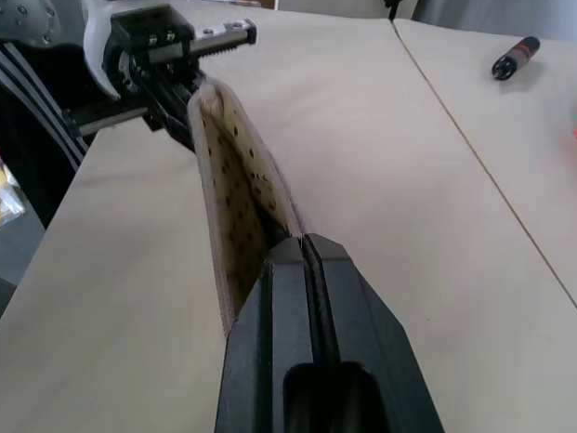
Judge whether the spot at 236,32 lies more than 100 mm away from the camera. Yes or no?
Yes.

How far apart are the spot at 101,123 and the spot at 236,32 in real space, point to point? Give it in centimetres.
Somewhere around 9.9 cm.

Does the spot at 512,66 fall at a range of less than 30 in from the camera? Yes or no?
Yes.

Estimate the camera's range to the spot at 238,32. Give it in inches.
About 9.0 in.

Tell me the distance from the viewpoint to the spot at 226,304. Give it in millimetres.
Somewhere near 114 mm.

